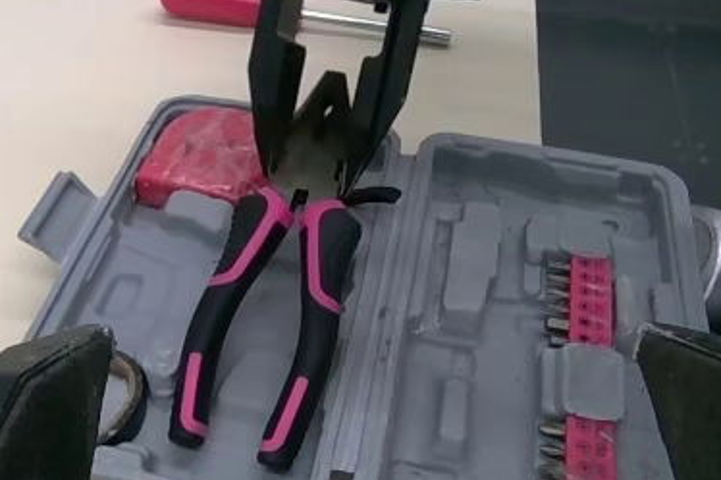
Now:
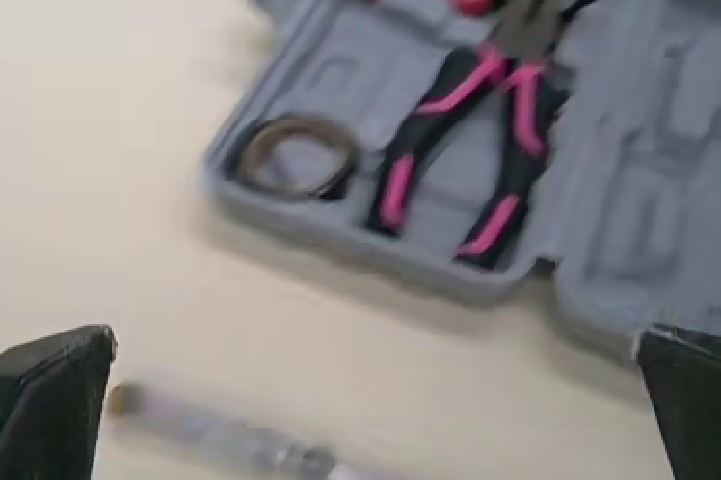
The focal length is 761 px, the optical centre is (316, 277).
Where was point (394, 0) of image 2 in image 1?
[175, 209]
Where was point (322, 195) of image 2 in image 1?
[114, 438]
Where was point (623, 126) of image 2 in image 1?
[405, 311]
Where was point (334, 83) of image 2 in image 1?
[121, 305]
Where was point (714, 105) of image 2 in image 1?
[485, 278]
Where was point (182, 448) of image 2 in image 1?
out of view
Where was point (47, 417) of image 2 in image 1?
on the gripper
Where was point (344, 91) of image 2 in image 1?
[132, 310]
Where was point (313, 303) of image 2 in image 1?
out of view
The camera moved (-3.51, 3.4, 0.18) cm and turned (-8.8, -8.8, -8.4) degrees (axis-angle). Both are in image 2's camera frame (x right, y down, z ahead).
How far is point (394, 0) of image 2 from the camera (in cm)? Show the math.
Same point in image 1: (175, 209)
Lens distortion: small
Corrected for the turn = (175, 209) rotated by (8.8, 8.8, 8.4) degrees = (311, 79)
Parallax in x = 311 - 394 = -83 px
Pixels from centre = 311 - 316 = -5 px
Depth = (focal length * move right - pixels from centre * move ahead) / parallax = (761 * (-3.51) - (-5) * 0.18) / (-83) = (-2671.11 - (-0.9)) / (-83) = -2670.21 / (-83) = 32.2 cm
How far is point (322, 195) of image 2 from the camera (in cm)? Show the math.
Same point in image 1: (114, 438)
Lens distortion: small
Corrected for the turn = (114, 438) rotated by (8.8, 8.8, 8.4) degrees = (226, 295)
Parallax in y = 295 - 195 = 100 px
Pixels from centre = 295 - 277 = 18 px
Depth = (focal length * move down - pixels from centre * move ahead) / parallax = (761 * 3.4 - 18 * 0.18) / 100 = (2587.4 - 3.24) / 100 = 2584.16 / 100 = 25.8 cm
